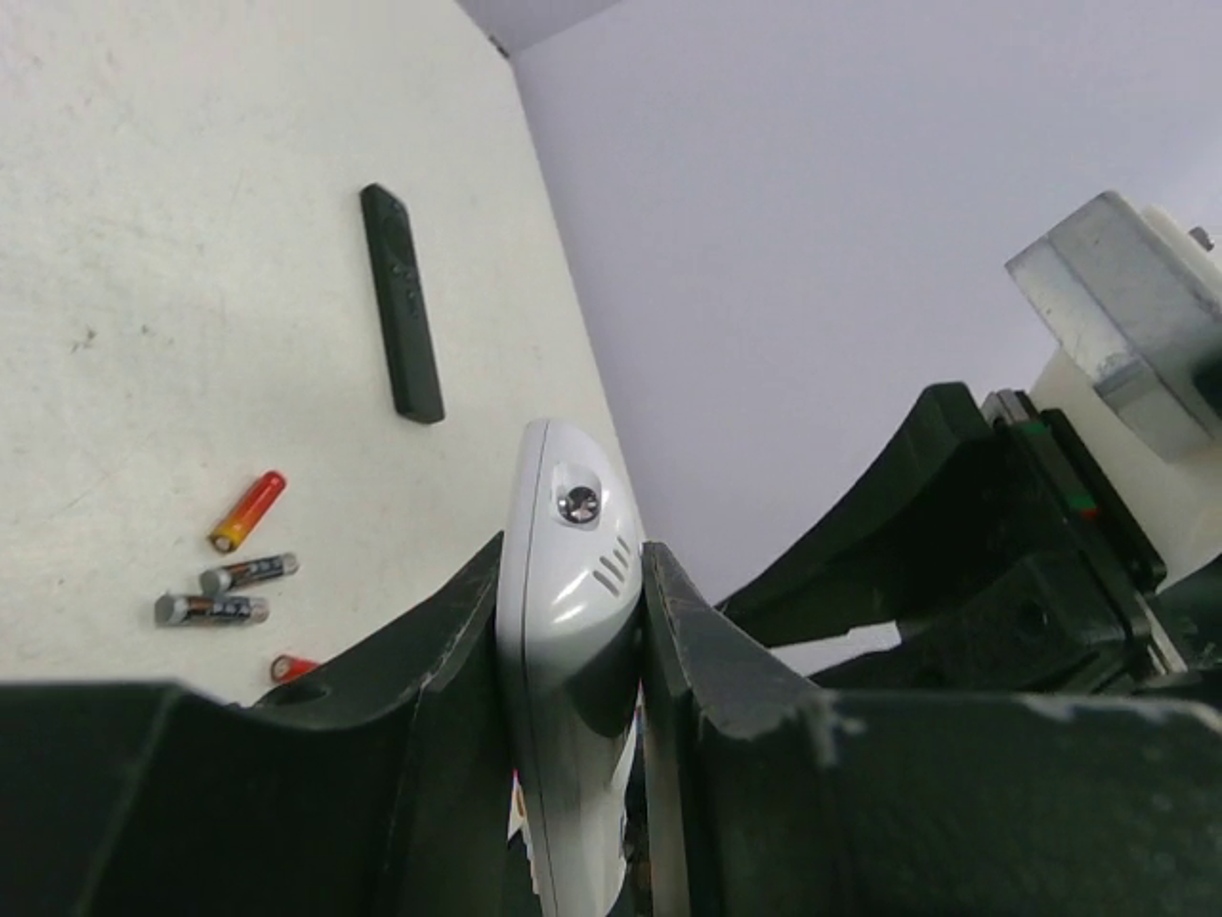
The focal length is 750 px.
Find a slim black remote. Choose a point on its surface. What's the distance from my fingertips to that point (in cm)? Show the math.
Where the fingertips would meet: at (581, 553), depth ≈ 14.9 cm
Slim black remote: at (388, 230), depth ≈ 45.6 cm
Ahead = object depth − fingertip depth = 45.6 − 14.9 = 30.7 cm
Right of the fingertips ≈ -12.8 cm
Down from the fingertips ≈ -16.1 cm
Distance = √(ahead² + right² + down²) = √(30.7² + (-12.8)² + (-16.1)²) = 37.0 cm
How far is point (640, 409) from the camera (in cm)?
87.2
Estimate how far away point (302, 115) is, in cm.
42.2
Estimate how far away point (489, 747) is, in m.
0.101
